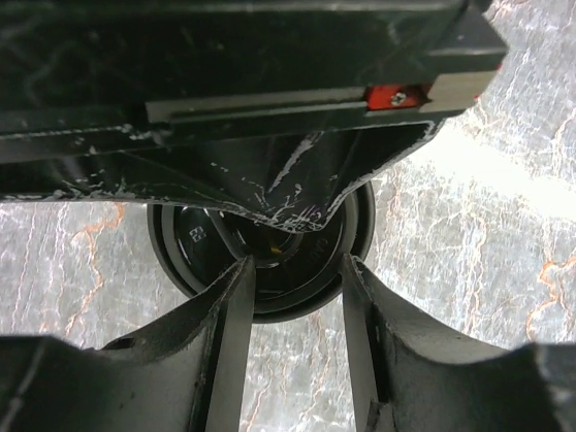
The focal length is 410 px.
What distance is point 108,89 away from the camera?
0.135ft

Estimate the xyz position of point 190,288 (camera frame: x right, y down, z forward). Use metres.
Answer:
(-0.039, 0.029, 0.165)

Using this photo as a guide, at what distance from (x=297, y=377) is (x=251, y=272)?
0.512 feet

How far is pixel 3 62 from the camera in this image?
0.119 ft

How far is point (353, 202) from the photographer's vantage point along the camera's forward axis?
0.522 feet

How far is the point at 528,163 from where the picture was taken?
0.237 meters

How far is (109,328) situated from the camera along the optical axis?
273 mm

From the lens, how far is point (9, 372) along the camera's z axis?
1.32 inches

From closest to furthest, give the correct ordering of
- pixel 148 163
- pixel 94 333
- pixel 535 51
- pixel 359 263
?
pixel 148 163
pixel 359 263
pixel 535 51
pixel 94 333

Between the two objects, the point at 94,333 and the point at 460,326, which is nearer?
the point at 460,326

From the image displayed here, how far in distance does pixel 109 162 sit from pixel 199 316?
0.041 metres

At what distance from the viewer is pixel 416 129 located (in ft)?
0.227

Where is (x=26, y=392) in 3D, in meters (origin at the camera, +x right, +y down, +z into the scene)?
(-0.021, 0.014, 0.033)

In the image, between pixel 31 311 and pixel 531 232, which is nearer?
pixel 531 232

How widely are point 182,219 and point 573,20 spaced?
0.808ft

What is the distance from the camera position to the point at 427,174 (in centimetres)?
24.3

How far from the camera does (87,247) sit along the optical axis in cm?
26.9

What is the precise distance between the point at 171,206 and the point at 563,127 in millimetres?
227

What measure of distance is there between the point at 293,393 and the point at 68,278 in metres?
0.167

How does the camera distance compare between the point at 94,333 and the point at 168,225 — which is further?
the point at 94,333

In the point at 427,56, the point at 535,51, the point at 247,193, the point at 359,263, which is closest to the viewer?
the point at 427,56

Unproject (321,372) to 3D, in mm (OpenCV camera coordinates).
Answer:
(22, 102, 261)

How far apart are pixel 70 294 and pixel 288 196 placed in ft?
0.756
